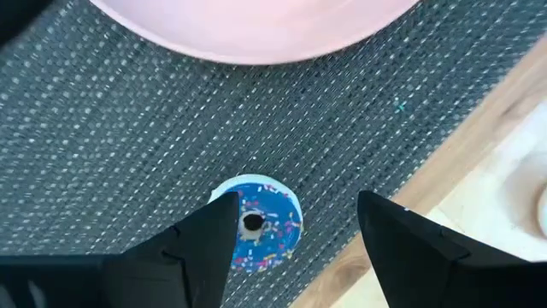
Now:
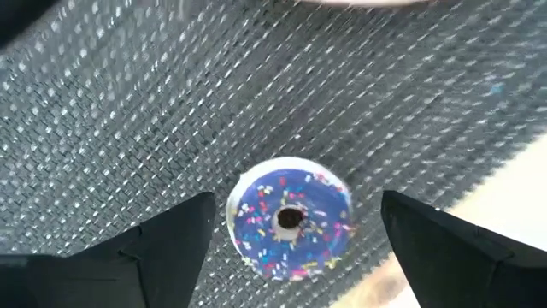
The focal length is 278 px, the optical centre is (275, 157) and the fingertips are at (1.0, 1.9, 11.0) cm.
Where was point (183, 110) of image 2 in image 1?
[165, 146]
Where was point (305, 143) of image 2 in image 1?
[261, 162]
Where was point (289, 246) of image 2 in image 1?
[253, 244]
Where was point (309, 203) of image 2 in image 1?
[263, 208]
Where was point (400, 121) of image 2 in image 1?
[333, 138]
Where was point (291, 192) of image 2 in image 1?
[248, 201]
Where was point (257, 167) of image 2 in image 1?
[223, 184]
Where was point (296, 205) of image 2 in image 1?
[255, 210]
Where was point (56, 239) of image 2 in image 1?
[84, 243]
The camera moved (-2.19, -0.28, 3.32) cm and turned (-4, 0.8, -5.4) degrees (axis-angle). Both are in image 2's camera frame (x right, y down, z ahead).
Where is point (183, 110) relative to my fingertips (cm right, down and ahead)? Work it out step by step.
In image 1: (165, 146)
Lens distortion: small
Corrected for the turn = (165, 146) rotated by (4, -0.8, 5.4) degrees = (162, 116)
Disparity in x = 162 − 183 = -21 px
Pixels from centre = 162 − 275 = -113 px
Depth = (focal length × move right − pixels from centre × move ahead) ÷ disparity = (278 × (-2.19) − (-113) × 3.32) ÷ (-21) = (-608.82 − (-375.16)) ÷ (-21) = -233.66 ÷ (-21) = 11.1 cm
Right of the camera = (x − centre x) × depth ÷ focal length = (183 − 275) × 11.1 ÷ 278 = -3.7 cm
Down from the camera = (y − centre y) × depth ÷ focal length = (110 − 157) × 11.1 ÷ 278 = -1.9 cm
From the fingertips = (right, down, depth) − fingertips = (-3.7, -1.9, 11.1) − (1.0, 1.9, 11.0) = (-4.7, -3.8, 0.1) cm
Would closing now pinch that exact spot? no
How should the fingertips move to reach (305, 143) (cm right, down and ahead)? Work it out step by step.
In image 1: (261, 162)
Lens distortion: small
Corrected for the turn = (261, 162) rotated by (4, -0.8, 5.4) degrees = (258, 141)
Disparity in x = 258 − 305 = -47 px
Pixels from centre = 258 − 275 = -17 px
Depth = (focal length × move right − pixels from centre × move ahead) ÷ disparity = (278 × (-2.19) − (-17) × 3.32) ÷ (-47) = (-608.82 − (-56.44)) ÷ (-47) = -552.38 ÷ (-47) = 11.8 cm
Right of the camera = (x − centre x) × depth ÷ focal length = (305 − 275) × 11.8 ÷ 278 = 1.3 cm
Down from the camera = (y − centre y) × depth ÷ focal length = (143 − 157) × 11.8 ÷ 278 = -0.6 cm
From the fingertips = (right, down, depth) − fingertips = (1.3, -0.6, 11.8) − (1.0, 1.9, 11.0) = (0.3, -2.5, 0.8) cm
Would closing now pinch that exact spot? no
